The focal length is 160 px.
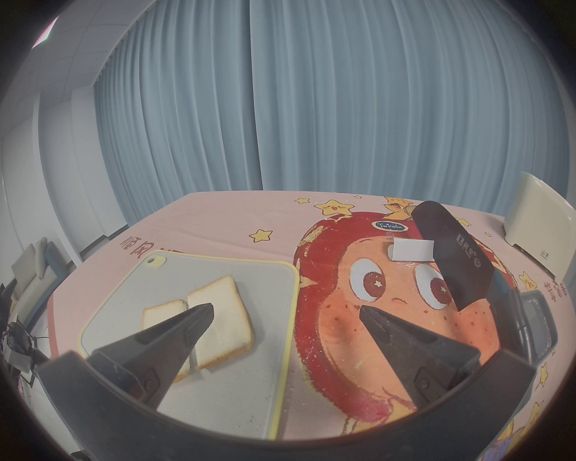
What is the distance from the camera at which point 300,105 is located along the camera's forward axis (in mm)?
679

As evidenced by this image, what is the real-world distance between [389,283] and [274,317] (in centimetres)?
12.5

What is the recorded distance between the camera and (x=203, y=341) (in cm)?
9.9

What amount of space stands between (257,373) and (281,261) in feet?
0.395

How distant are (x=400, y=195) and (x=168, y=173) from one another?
1818 millimetres

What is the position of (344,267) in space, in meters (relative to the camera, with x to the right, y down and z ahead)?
(0.066, 0.043, 0.174)

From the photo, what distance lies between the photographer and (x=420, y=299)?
0.121m

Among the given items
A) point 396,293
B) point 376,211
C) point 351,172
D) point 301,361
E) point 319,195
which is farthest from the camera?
point 351,172

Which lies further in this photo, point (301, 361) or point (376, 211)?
point (376, 211)

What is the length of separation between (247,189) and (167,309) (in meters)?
0.968

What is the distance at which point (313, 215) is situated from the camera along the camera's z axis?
0.291 metres

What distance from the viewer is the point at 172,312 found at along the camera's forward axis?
0.383ft

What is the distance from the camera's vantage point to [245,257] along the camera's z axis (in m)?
0.203

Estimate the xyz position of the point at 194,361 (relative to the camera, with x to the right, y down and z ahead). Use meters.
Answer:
(-0.071, 0.100, 0.086)

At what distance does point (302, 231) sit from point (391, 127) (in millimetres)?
799

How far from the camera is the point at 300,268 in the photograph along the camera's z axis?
18.0 cm

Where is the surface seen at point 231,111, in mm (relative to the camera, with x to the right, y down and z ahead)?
(-337, -711, 760)

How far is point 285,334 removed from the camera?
112mm

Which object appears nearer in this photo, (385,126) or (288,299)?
(288,299)

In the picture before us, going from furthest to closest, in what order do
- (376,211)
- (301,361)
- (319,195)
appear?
(319,195) → (376,211) → (301,361)

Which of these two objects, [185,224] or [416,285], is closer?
[416,285]

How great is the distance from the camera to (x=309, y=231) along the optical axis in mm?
245

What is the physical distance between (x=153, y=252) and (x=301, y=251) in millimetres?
250
